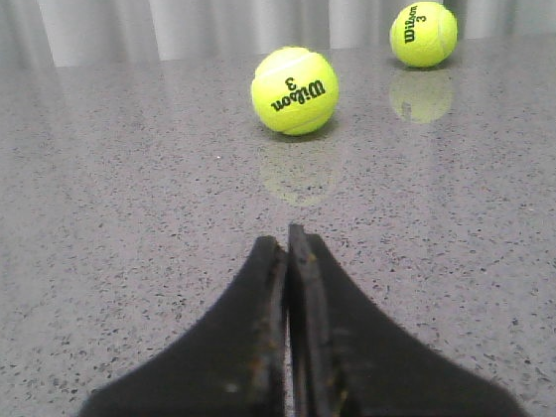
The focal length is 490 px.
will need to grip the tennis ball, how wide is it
0.066 m

